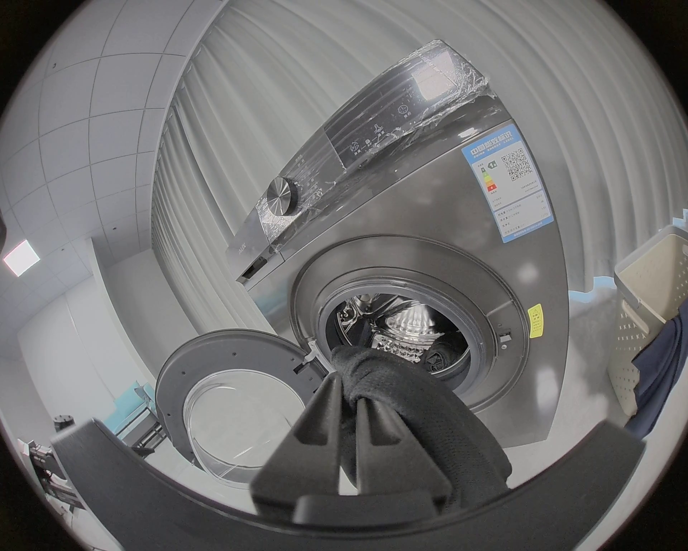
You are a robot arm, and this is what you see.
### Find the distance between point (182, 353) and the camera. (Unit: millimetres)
296 mm

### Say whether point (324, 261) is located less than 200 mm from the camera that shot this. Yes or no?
no

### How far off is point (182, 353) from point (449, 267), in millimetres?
511 mm

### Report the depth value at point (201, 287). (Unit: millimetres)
1888 mm

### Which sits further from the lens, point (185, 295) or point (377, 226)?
point (185, 295)

